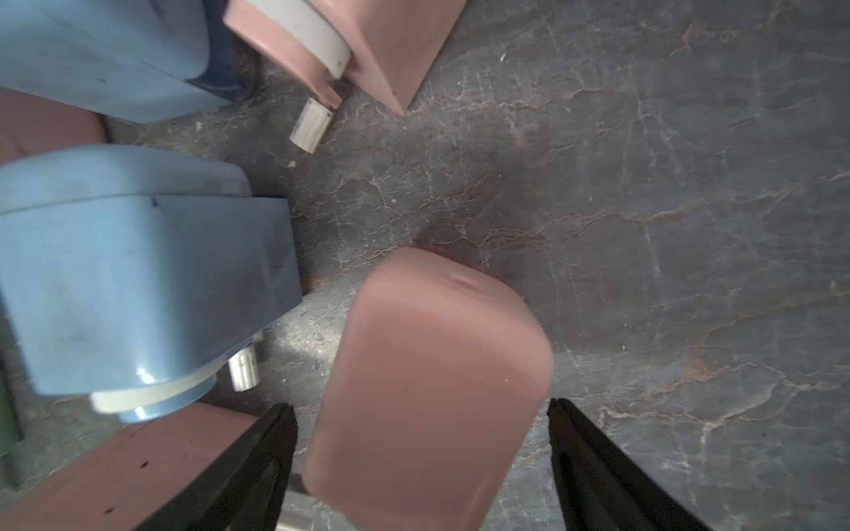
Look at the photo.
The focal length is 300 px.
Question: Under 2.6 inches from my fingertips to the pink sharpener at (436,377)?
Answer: Yes.

